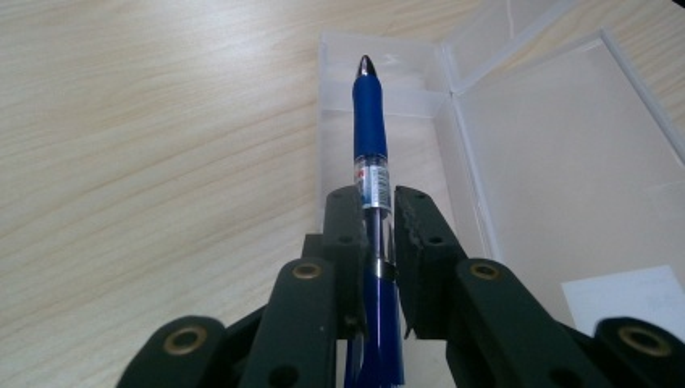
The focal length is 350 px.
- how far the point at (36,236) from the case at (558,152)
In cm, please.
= 22
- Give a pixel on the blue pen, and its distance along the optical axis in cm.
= (370,136), 11 centimeters
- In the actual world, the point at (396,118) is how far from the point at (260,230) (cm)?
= 10
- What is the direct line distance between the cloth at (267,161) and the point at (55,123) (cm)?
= no cloth visible
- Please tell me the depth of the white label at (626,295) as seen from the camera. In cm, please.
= 12
